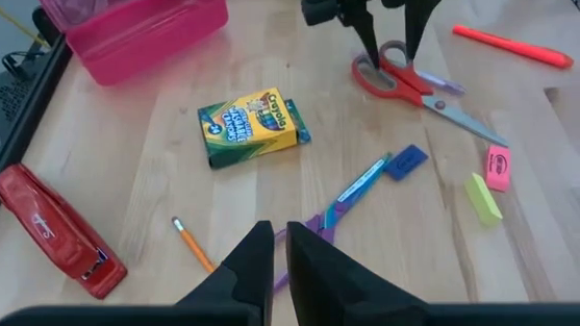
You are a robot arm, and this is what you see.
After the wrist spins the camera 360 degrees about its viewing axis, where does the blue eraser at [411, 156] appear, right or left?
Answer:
right
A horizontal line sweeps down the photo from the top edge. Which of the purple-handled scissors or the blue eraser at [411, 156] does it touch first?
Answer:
the blue eraser
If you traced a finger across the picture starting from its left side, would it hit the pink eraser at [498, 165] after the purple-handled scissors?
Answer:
yes
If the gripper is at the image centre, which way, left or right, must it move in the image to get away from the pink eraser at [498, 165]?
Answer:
left
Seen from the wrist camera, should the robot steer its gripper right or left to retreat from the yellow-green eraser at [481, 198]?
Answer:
left
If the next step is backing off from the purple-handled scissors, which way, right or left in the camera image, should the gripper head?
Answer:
left
